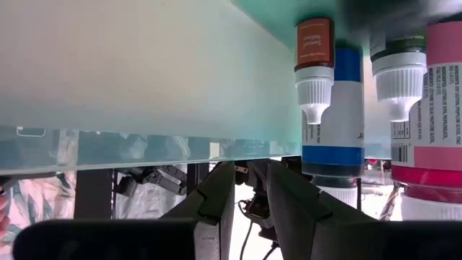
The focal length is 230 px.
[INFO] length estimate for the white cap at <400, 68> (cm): 2.6
